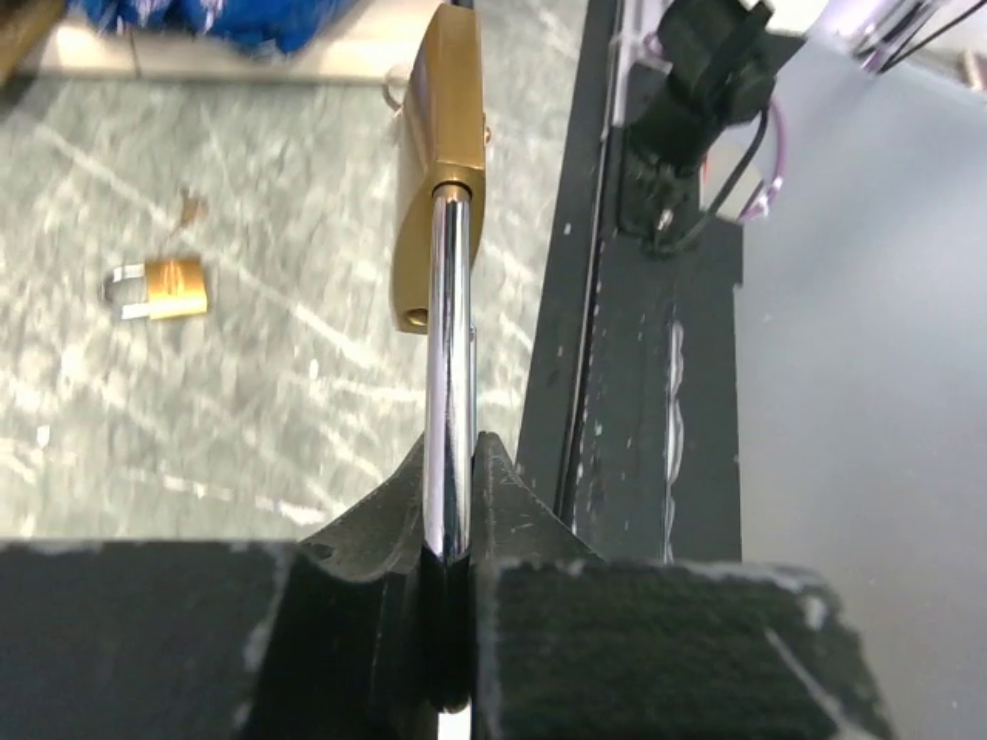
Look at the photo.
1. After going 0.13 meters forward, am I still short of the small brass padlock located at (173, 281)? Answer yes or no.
Yes.
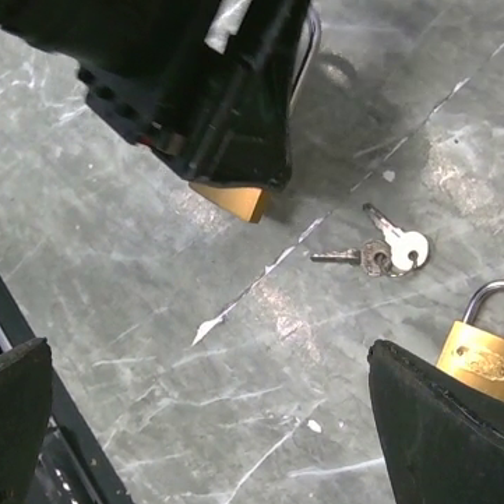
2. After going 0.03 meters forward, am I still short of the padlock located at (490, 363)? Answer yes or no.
Yes.
